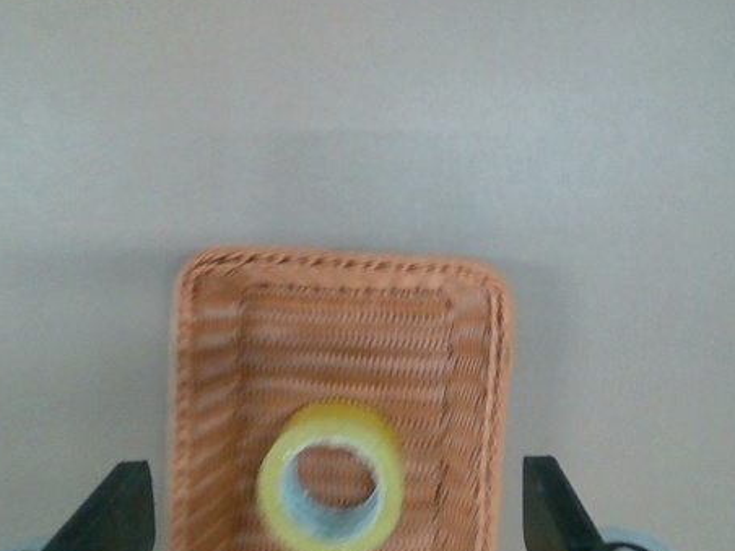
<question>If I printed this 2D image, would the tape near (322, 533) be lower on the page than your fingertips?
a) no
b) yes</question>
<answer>b</answer>
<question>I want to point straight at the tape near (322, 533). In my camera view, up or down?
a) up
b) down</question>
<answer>b</answer>
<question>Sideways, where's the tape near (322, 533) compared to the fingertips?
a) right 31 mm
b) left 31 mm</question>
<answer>b</answer>
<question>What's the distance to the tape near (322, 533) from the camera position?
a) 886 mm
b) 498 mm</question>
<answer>b</answer>
